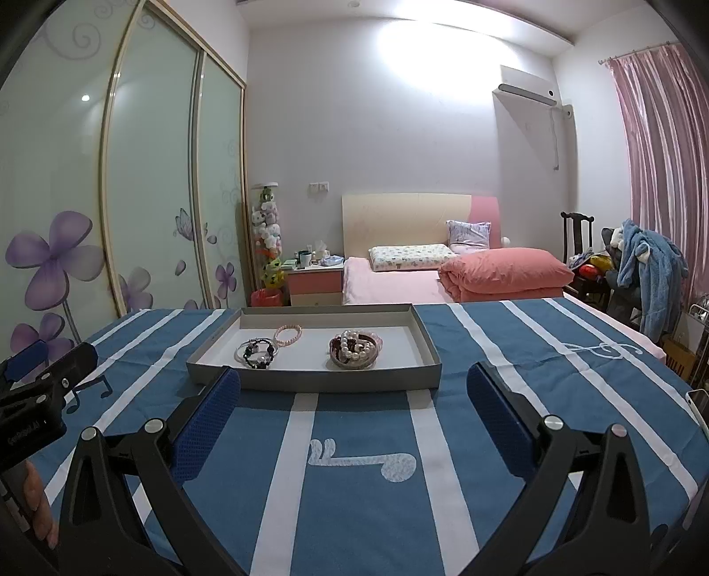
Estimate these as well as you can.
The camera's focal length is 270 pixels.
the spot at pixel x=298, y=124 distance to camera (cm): 209.5
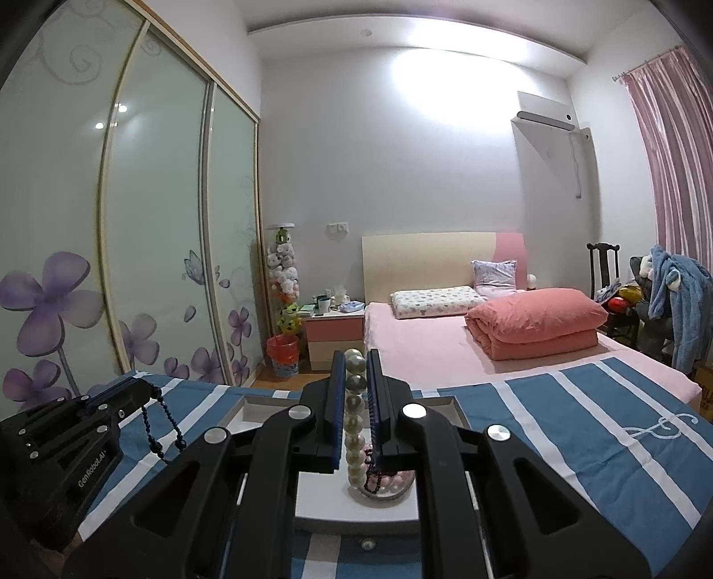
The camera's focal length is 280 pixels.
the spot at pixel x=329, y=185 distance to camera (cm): 221.0
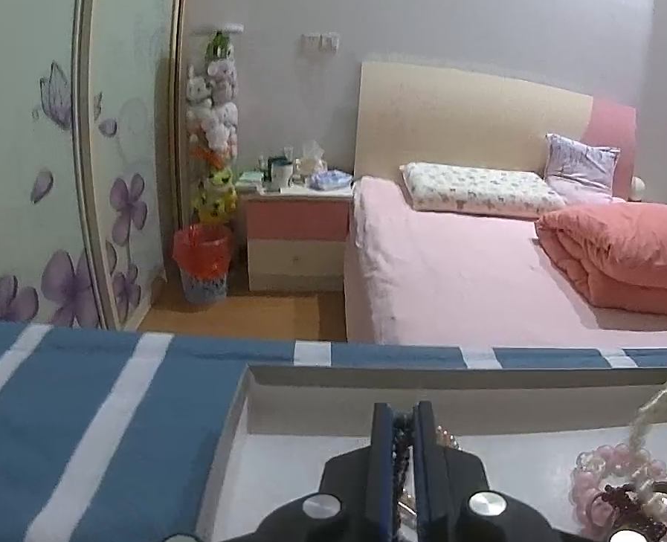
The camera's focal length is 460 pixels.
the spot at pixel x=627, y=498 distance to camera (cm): 17.4
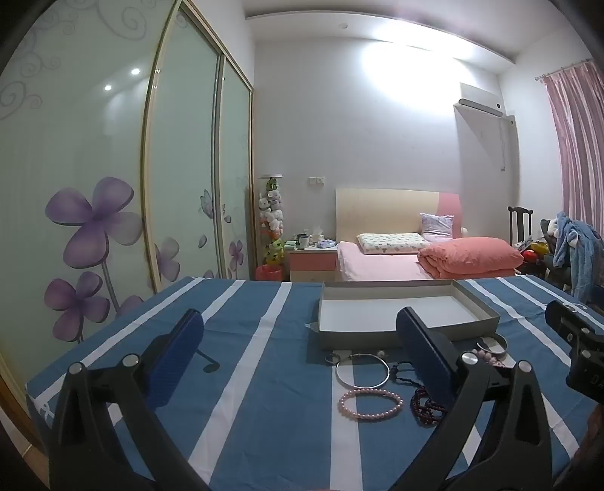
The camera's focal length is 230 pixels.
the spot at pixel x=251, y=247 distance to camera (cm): 239.5
